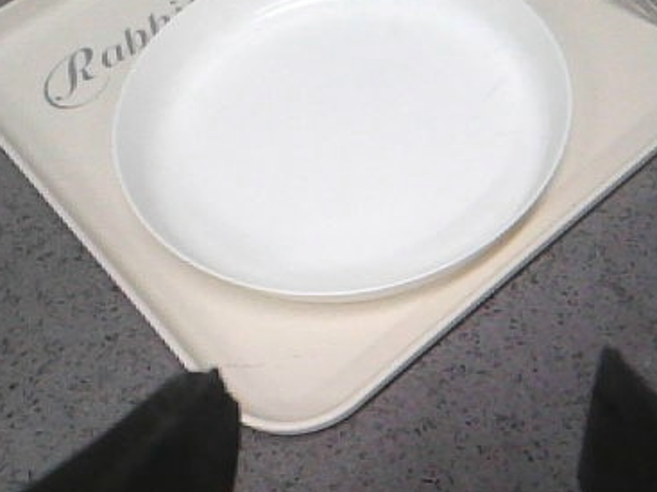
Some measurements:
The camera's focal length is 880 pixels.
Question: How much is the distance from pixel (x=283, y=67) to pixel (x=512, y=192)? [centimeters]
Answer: 12

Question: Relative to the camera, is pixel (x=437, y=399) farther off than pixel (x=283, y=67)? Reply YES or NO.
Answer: NO

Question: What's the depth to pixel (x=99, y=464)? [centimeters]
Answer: 9

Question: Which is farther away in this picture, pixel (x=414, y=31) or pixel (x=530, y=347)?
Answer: pixel (x=414, y=31)

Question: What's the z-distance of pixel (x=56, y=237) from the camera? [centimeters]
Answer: 36

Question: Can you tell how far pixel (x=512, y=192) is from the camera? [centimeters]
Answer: 33

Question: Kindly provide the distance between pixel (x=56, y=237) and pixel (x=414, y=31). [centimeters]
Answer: 18

